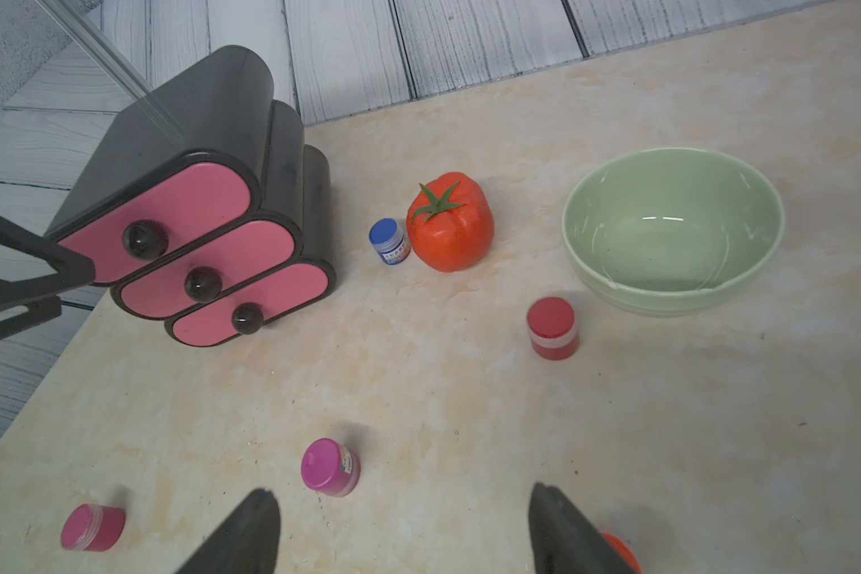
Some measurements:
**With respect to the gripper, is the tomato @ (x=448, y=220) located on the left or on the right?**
Right

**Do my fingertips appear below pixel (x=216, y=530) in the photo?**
No

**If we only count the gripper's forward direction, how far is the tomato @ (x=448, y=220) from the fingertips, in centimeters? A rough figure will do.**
Approx. 23 centimeters

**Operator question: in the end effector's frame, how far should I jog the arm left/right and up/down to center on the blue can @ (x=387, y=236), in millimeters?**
Left: 20 millimeters / down: 44 millimeters

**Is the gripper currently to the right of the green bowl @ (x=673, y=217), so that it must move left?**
No

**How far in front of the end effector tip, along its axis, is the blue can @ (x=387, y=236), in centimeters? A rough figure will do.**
Approx. 28 centimeters

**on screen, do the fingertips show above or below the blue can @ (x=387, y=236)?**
Below

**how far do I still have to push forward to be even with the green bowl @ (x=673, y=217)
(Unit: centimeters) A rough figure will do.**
Approx. 20 centimeters

